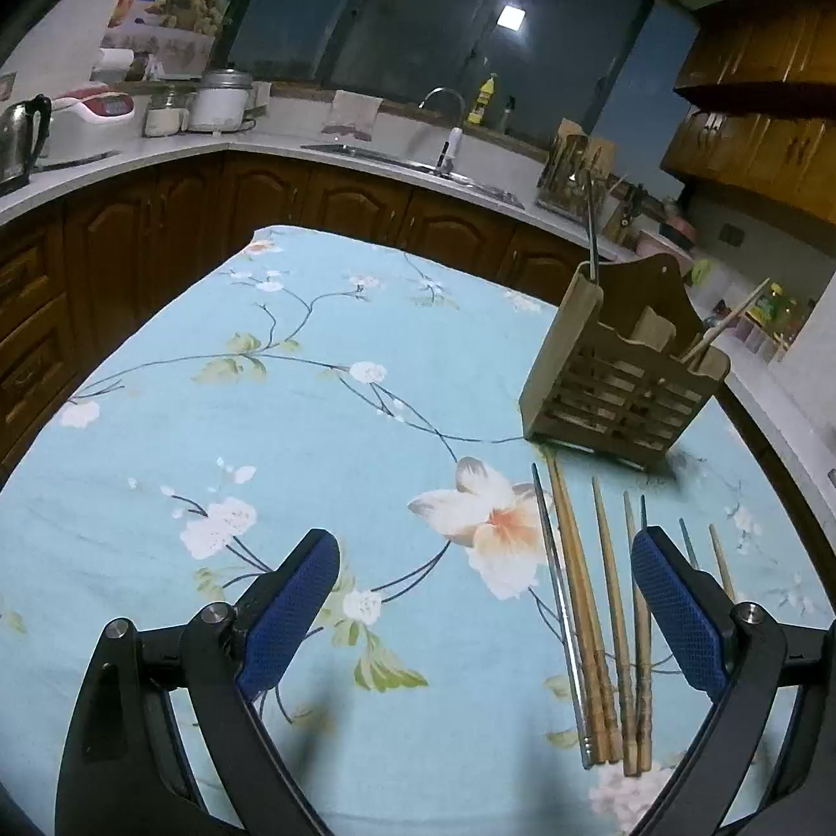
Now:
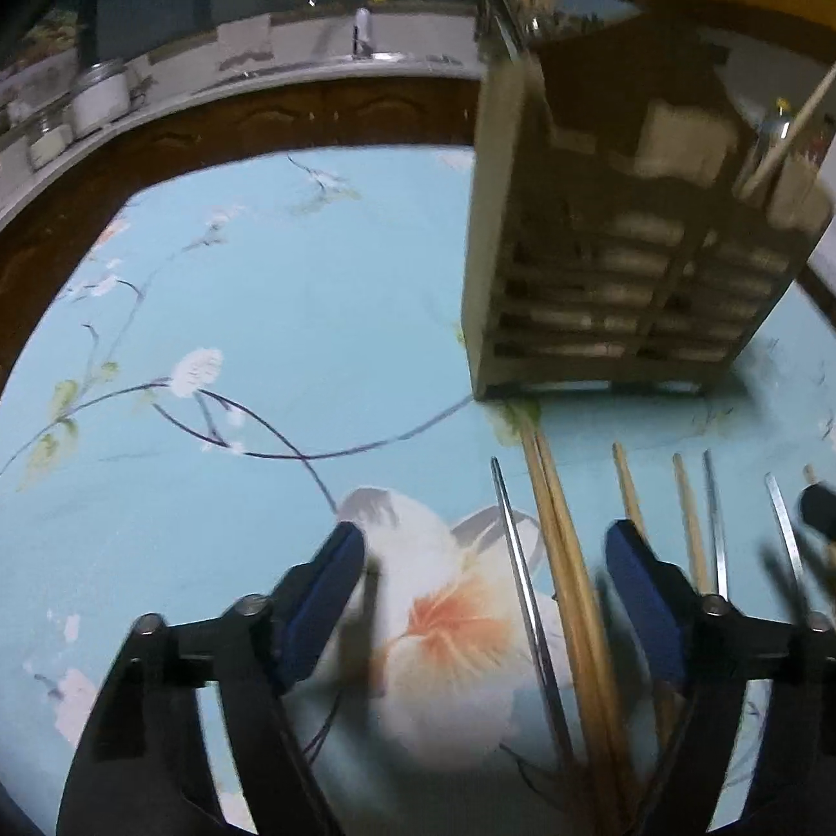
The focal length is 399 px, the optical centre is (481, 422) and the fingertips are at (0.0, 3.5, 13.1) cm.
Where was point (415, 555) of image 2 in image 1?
[494, 491]
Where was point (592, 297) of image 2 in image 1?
[596, 396]
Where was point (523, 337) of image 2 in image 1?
[558, 408]
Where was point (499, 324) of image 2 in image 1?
[553, 398]
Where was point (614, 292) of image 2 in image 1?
[607, 396]
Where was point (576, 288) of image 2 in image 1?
[589, 390]
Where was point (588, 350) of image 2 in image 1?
[587, 425]
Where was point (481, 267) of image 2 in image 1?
[549, 369]
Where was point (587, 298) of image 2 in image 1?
[594, 396]
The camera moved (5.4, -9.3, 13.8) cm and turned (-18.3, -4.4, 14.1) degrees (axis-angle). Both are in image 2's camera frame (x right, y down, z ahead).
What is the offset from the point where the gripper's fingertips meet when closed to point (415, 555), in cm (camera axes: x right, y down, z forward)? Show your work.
Same point in image 1: (494, 491)
Lens distortion: small
Corrected for the turn = (494, 491) rotated by (18.3, 4.4, -14.1) degrees = (525, 355)
Disparity in y = 355 - 555 = -200 px
Pixels from centre = 355 - 422 = -67 px
Depth = (focal length * move down - pixels from centre * move ahead) / disparity = (399 * (-9.3) - (-67) * 13.8) / (-200) = (-3710.7 - (-924.6)) / (-200) = -2786.1 / (-200) = 13.9 cm
Right of the camera ~ -2.4 cm
Down from the camera ~ 4.9 cm
Offset = (right, down, depth) - fingertips = (-2.4, 4.9, 13.9) - (0.0, 3.5, 13.1) = (-2.4, 1.4, 0.8) cm
Between the fingers? maybe
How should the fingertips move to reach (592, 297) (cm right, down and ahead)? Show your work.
Same point in image 1: (596, 396)
Lens distortion: small
Corrected for the turn = (596, 396) rotated by (18.3, 4.4, -14.1) degrees = (614, 223)
Disparity in y = 223 - 297 = -74 px
Pixels from centre = 223 - 422 = -199 px
Depth = (focal length * move down - pixels from centre * move ahead) / disparity = (399 * (-9.3) - (-199) * 13.8) / (-74) = (-3710.7 - (-2746.2)) / (-74) = -964.5 / (-74) = 13.0 cm
Right of the camera ~ 3.8 cm
Down from the camera ~ -4.3 cm
Offset = (right, down, depth) - fingertips = (3.8, -4.3, 13.0) - (0.0, 3.5, 13.1) = (3.8, -7.8, -0.1) cm
Between the fingers? no
